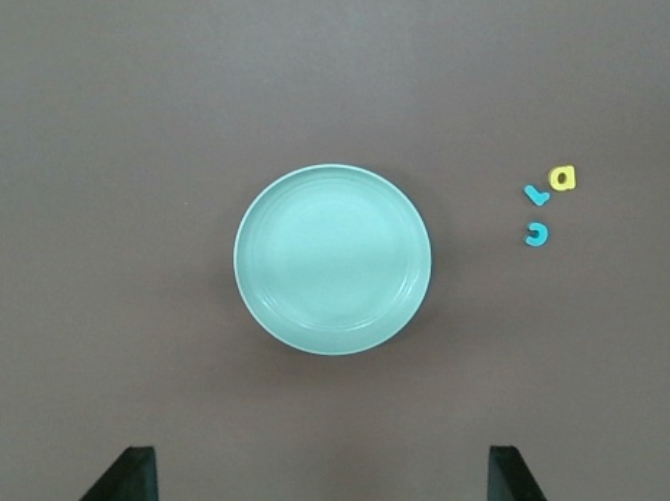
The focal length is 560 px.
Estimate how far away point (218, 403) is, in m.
0.63
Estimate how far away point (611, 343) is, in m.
0.62
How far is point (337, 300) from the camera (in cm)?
59.6
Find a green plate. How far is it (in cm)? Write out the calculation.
Location: (331, 254)
Edges: (234, 259), (429, 259)
Span in pixels = 429 - 234 = 195 px
Real span ≈ 19.7 cm
Distance from the camera = focal length · real span / span in pixels = 560 · 19.7 / 195 = 56.6 cm
